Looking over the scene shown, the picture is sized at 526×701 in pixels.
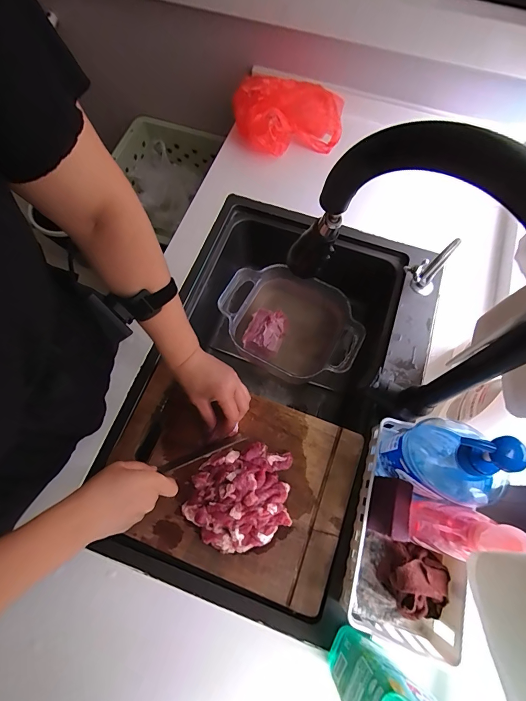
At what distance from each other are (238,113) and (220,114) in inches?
11.22

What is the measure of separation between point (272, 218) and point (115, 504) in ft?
1.943

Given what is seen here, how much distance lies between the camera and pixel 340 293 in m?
0.757

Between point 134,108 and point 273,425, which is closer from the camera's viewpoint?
point 273,425

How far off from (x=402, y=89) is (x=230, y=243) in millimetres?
464

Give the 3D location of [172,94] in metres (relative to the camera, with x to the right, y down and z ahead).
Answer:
(-0.255, -0.721, 0.972)

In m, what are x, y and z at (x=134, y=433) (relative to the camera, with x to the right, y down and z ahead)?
(-0.207, 0.134, 0.555)

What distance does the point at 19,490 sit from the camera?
0.399 meters

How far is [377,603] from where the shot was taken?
453 mm

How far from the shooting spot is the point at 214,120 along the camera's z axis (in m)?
0.977

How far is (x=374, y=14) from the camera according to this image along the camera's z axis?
0.653m

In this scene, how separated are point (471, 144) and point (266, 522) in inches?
18.76

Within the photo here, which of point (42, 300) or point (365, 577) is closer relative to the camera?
point (42, 300)

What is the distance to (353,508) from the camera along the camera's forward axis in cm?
52.3

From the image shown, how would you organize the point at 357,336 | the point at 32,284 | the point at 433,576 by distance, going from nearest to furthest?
the point at 32,284 < the point at 433,576 < the point at 357,336

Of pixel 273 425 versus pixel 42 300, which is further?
pixel 273 425

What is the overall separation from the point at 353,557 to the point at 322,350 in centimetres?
46.9

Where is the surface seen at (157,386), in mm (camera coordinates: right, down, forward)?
(-178, 61, 584)

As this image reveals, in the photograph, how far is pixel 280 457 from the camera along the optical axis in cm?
53.1

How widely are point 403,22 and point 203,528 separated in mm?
908

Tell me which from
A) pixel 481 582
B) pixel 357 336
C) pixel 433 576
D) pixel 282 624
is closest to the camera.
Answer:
pixel 481 582

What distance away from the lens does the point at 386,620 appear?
44.3cm

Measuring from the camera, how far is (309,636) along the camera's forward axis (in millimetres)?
464
